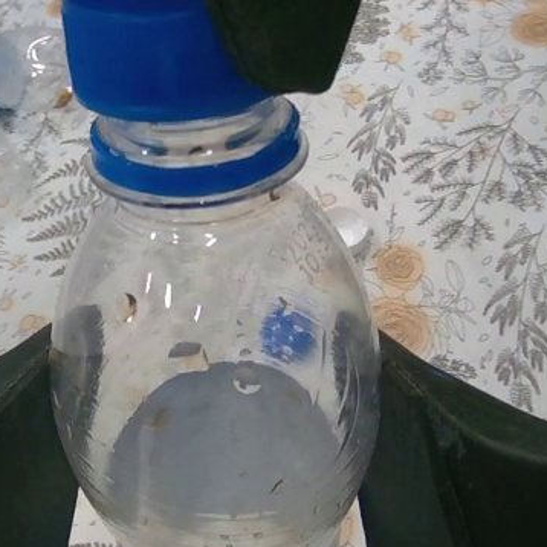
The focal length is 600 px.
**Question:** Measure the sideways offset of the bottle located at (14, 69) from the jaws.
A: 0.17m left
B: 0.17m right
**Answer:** A

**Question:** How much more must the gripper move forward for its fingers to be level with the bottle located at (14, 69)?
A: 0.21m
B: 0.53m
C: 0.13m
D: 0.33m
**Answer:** D

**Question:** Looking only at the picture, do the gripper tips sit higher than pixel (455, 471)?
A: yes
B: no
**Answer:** A

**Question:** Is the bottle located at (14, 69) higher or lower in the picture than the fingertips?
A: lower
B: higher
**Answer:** B

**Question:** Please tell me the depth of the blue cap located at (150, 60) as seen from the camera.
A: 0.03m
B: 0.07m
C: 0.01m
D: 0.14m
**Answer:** B

